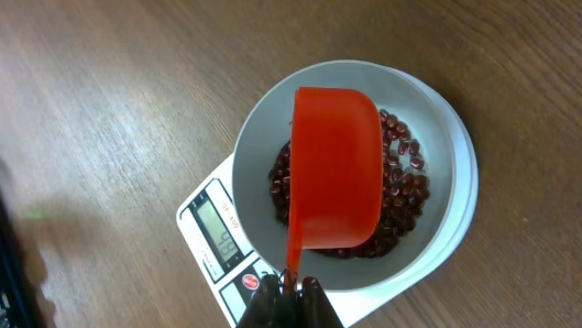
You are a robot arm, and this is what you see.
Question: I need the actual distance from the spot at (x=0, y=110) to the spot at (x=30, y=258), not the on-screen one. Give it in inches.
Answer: around 8.2 in

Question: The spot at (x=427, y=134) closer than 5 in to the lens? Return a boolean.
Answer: false

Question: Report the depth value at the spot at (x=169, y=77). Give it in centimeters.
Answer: around 35.5 cm

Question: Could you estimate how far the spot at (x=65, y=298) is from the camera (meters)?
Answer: around 0.377 m

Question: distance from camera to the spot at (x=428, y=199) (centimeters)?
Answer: around 19.9 cm

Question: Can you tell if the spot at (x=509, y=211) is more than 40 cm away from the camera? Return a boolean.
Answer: false

